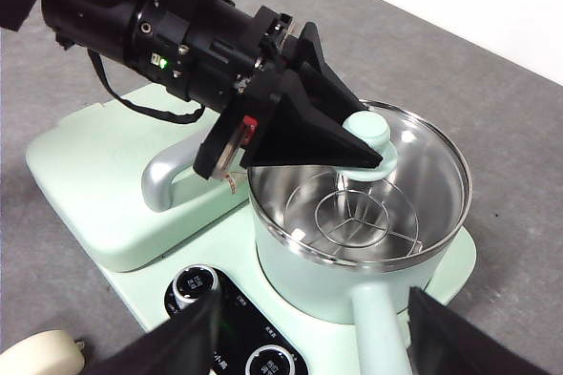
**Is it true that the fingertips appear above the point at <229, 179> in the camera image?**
no

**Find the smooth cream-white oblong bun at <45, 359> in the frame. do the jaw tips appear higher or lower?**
higher

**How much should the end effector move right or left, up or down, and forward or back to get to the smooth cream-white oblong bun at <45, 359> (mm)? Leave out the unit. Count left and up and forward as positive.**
(196, -151, 148)

